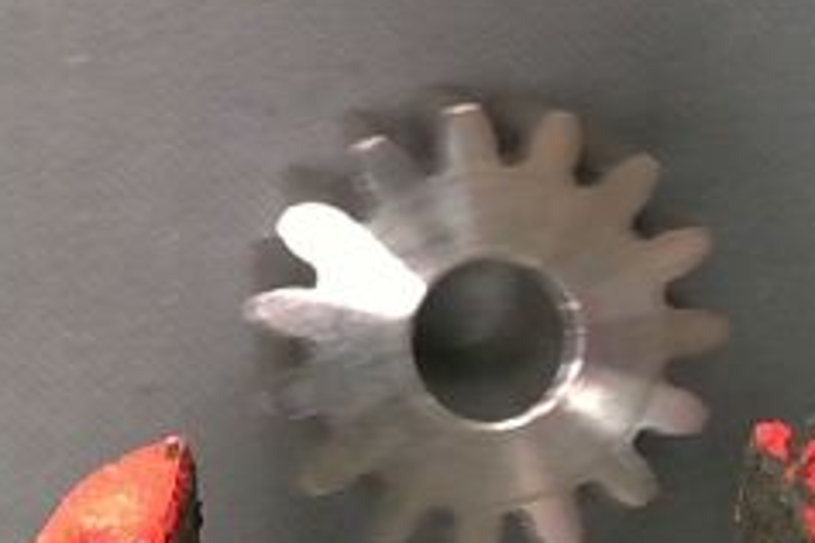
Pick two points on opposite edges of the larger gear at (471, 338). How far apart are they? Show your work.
Physical span ≈ 3.8 cm
Edges: (281, 396), (682, 276)
Apparent span = √((682 - 281)² + (396 - 276)²) = 419 px
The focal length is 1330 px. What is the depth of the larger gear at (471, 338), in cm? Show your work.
Distance from the camera = focal length × physical span / apparent span = 1330 × 3.8 / 419 = 12.1 cm
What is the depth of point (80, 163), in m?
0.139
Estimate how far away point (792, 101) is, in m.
0.143
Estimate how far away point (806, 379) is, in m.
0.147
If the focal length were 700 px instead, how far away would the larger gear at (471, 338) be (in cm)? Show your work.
Distance from the camera = focal length × physical span / apparent span = 700 × 3.8 / 419 = 6.3 cm
